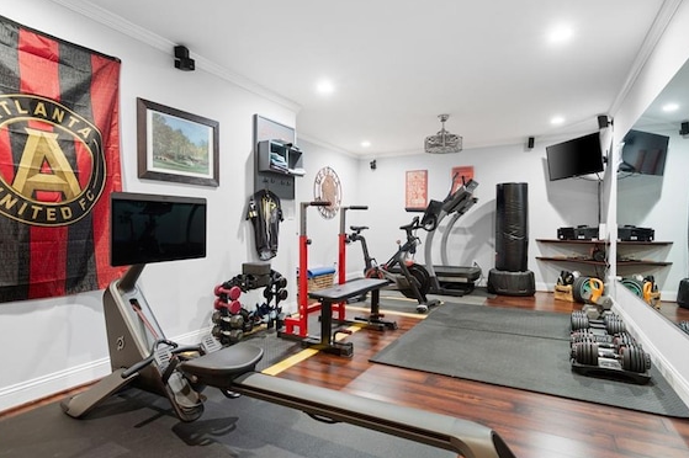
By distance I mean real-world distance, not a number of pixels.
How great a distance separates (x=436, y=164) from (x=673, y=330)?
17.8 ft

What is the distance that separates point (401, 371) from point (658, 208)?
247 cm

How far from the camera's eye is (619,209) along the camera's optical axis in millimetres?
4163

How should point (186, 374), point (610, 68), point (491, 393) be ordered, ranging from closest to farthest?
point (186, 374)
point (491, 393)
point (610, 68)

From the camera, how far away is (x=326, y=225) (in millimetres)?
6948

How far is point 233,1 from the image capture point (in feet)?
8.76

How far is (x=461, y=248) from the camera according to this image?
23.8 feet

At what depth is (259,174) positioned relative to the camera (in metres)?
4.29

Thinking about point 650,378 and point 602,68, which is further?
point 602,68

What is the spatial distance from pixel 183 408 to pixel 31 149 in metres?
1.93

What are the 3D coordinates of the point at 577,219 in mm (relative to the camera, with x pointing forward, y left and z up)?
(6355, -4107, 164)

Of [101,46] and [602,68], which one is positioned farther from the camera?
[602,68]

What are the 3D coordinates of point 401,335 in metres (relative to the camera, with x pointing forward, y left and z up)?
(3.85, -0.60, -1.13)

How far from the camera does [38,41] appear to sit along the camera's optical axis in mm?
2431

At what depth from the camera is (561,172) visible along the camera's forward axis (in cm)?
579

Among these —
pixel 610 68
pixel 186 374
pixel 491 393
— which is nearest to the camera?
pixel 186 374

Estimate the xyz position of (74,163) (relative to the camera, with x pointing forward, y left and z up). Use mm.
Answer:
(2583, 1912, 467)

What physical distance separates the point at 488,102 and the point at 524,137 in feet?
7.47

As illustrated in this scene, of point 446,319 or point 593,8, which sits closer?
point 593,8

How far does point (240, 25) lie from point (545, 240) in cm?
575

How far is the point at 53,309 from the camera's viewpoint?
99.1 inches

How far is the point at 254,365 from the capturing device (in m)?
2.02

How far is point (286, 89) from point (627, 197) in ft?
13.0
